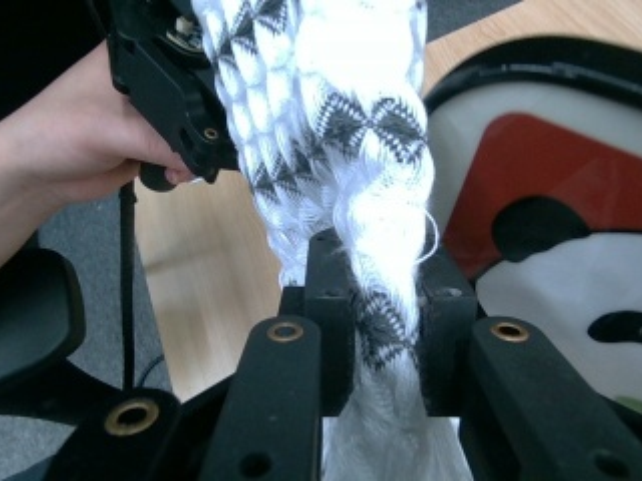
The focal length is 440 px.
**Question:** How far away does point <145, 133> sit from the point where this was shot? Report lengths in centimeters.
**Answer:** 21.1 cm

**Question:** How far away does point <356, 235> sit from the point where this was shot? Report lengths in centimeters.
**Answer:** 8.4 cm

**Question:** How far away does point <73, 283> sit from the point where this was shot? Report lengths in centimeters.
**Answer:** 30.9 cm

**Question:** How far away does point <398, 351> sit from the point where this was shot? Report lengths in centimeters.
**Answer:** 7.8 cm

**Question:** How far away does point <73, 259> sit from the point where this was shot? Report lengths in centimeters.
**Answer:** 120.7 cm

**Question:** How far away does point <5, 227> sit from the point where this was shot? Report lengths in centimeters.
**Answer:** 25.7 cm

